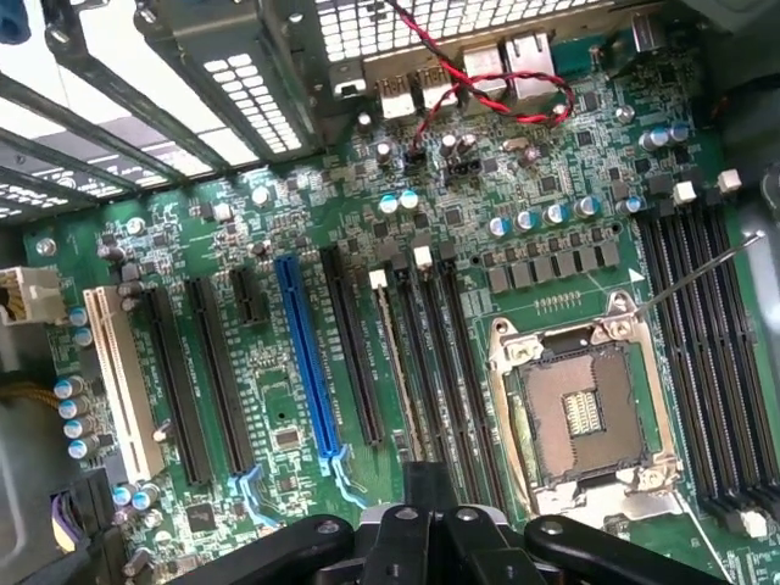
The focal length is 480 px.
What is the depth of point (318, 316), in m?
0.220
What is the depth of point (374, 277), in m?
0.200
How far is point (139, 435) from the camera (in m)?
0.205
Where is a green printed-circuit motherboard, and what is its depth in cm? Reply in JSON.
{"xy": [343, 316], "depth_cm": 20.8}
